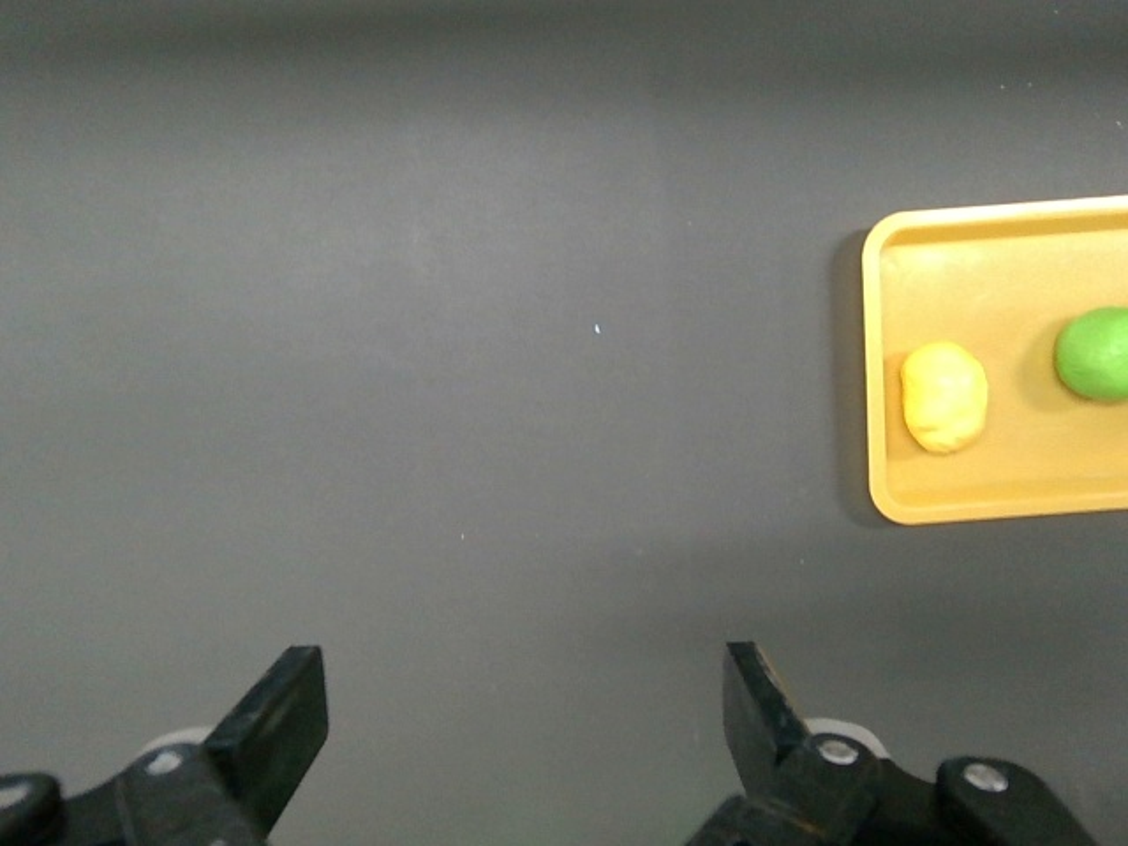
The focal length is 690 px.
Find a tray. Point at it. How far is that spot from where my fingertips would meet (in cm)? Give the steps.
Where the fingertips would meet: pixel (526, 688), depth ≈ 16.4 cm
Tray: pixel (989, 277), depth ≈ 59.2 cm
Ahead = object depth - fingertip depth = 59.2 - 16.4 = 42.8 cm
Right of the fingertips ≈ 37.7 cm
Down from the fingertips ≈ -19.6 cm
Distance = √(ahead² + right² + down²) = √(42.8² + 37.7² + (-19.6)²) = 60.3 cm
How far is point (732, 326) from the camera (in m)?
0.600
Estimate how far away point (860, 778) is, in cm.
9.9
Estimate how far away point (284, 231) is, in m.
0.595
